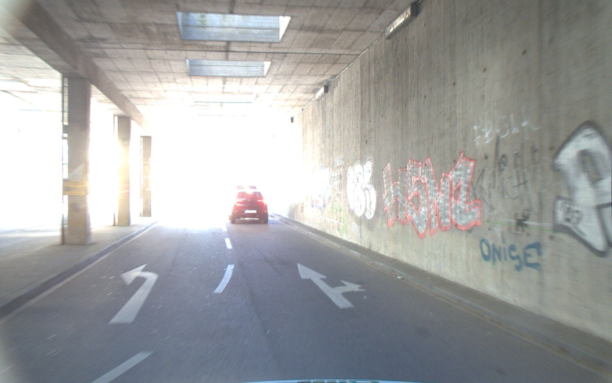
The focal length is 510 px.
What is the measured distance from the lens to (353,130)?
14696mm

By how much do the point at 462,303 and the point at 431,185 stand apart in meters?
2.67

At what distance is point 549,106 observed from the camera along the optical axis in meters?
6.13

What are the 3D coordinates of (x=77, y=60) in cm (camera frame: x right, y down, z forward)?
(-557, -289, 1227)

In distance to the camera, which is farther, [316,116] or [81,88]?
[316,116]

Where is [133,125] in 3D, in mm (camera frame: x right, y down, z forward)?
(-7497, -2524, 21746)

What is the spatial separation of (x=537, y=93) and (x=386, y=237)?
6043mm

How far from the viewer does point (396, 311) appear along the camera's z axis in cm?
697

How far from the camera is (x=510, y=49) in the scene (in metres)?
6.94

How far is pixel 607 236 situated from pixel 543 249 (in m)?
1.04

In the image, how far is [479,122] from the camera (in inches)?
306

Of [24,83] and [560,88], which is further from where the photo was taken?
[24,83]

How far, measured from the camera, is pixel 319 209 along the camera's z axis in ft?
63.3

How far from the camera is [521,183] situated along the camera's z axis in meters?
6.69

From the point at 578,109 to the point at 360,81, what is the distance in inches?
342

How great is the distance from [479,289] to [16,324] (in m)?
6.25

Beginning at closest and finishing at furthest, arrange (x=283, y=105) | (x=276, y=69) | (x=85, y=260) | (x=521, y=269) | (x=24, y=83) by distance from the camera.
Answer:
1. (x=521, y=269)
2. (x=85, y=260)
3. (x=276, y=69)
4. (x=24, y=83)
5. (x=283, y=105)

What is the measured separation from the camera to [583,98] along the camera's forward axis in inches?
221

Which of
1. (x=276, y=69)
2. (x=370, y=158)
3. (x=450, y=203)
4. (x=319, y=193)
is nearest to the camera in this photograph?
(x=450, y=203)

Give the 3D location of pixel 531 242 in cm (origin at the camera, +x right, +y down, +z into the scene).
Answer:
(278, 65, 649)

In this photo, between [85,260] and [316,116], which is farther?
[316,116]

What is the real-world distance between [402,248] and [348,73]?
6.24 meters

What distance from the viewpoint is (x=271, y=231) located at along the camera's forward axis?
20387 mm
